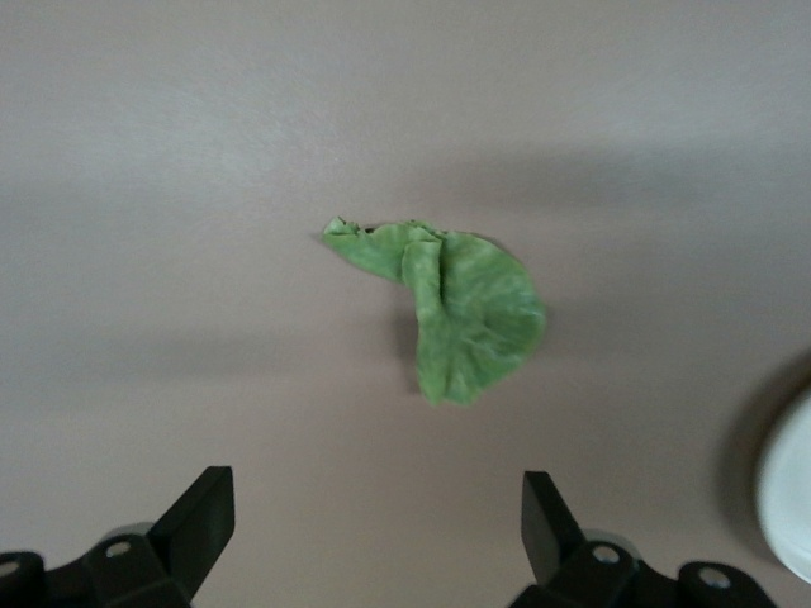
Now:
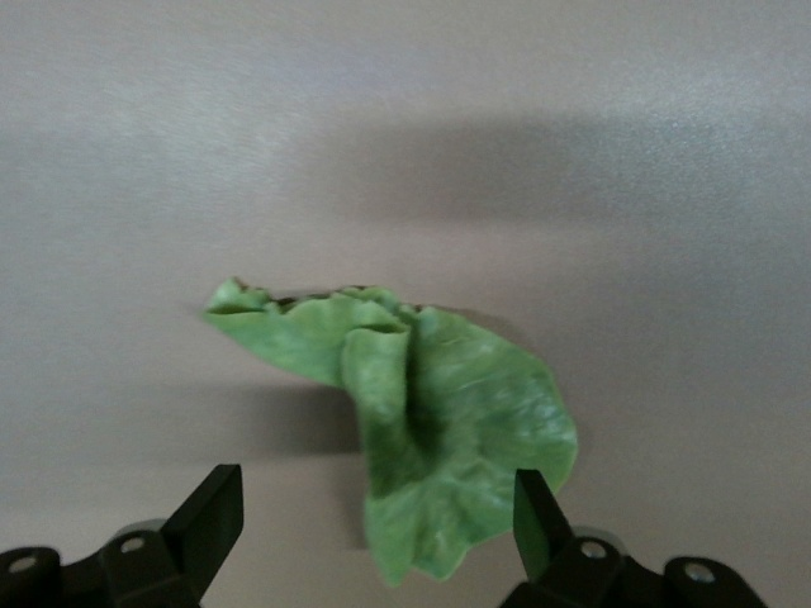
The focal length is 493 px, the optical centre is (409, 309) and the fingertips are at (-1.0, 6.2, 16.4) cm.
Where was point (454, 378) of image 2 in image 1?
[468, 270]
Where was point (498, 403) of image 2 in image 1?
[495, 290]
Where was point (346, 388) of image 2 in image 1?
[404, 282]
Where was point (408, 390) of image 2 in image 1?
[441, 279]
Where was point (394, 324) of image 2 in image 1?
[433, 239]
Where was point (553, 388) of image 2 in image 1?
[527, 281]
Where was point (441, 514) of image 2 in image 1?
[462, 363]
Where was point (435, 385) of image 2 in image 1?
[456, 275]
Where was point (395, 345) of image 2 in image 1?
[434, 248]
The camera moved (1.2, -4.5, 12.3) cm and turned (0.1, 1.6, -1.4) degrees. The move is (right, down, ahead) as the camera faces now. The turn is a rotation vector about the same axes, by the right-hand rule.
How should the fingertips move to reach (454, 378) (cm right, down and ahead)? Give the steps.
Same point in image 1: (468, 270)
Lens distortion: small
Corrected for the turn = (468, 270) rotated by (-0.1, -1.6, 1.4) degrees = (455, 272)
Shift in y = 272 - 378 = -106 px
Pixels from centre = 272 - 309 = -37 px
Depth = (focal length * move down - pixels from centre * move ahead) / shift = (493 * (-4.5) - (-37) * 12.3) / (-106) = (-2218.5 - (-455.1)) / (-106) = -1763.4 / (-106) = 16.6 cm
Right of the camera = (x - centre x) * depth / focal length = (454 - 409) * 16.6 / 493 = 1.5 cm
Down from the camera = (y - centre y) * depth / focal length = (378 - 309) * 16.6 / 493 = 2.3 cm
Offset = (right, down, depth) - fingertips = (1.5, 2.3, 16.6) - (-1.0, 6.2, 16.4) = (2.5, -3.9, 0.2) cm
Would closing now pinch that exact spot? no
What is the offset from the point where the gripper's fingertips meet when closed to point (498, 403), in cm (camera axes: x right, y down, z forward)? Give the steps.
Same point in image 1: (495, 290)
Lens distortion: small
Corrected for the turn = (495, 290) rotated by (-0.1, -1.6, 1.4) degrees = (481, 293)
Shift in y = 293 - 403 = -110 px
Pixels from centre = 293 - 309 = -16 px
Depth = (focal length * move down - pixels from centre * move ahead) / shift = (493 * (-4.5) - (-16) * 12.3) / (-110) = (-2218.5 - (-196.8)) / (-110) = -2021.7 / (-110) = 18.4 cm
Right of the camera = (x - centre x) * depth / focal length = (498 - 409) * 18.4 / 493 = 3.3 cm
Down from the camera = (y - centre y) * depth / focal length = (403 - 309) * 18.4 / 493 = 3.5 cm
Offset = (right, down, depth) - fingertips = (3.3, 3.5, 18.4) - (-1.0, 6.2, 16.4) = (4.3, -2.7, 2.0) cm
Would closing now pinch that exact spot? no
